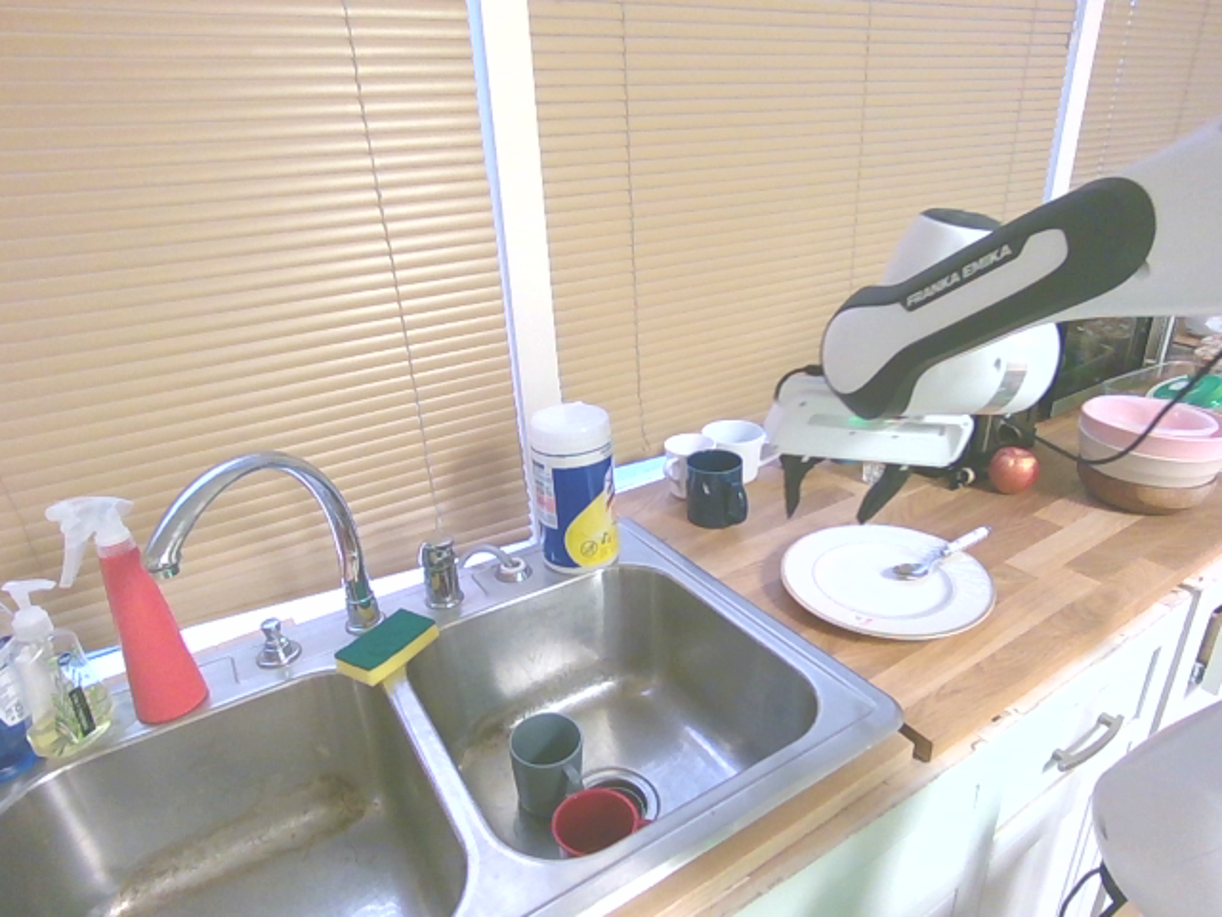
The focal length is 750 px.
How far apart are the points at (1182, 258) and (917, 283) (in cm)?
15.4
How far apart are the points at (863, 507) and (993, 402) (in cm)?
27.7
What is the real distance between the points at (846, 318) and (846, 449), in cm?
21.7
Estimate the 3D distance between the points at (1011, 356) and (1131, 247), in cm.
17.0
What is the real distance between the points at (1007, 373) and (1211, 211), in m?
0.195
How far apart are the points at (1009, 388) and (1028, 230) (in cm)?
16.3
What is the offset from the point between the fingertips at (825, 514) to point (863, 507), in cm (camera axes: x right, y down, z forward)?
4.2, -0.9, -0.3
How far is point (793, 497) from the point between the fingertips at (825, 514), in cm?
5.9
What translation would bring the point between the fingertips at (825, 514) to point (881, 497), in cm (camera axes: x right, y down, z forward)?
5.0, -2.1, -3.1
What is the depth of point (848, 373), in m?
0.561
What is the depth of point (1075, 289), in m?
0.415
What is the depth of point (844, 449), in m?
0.752
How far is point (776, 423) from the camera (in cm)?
73.2
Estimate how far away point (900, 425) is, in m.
0.737
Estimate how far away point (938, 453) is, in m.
0.758
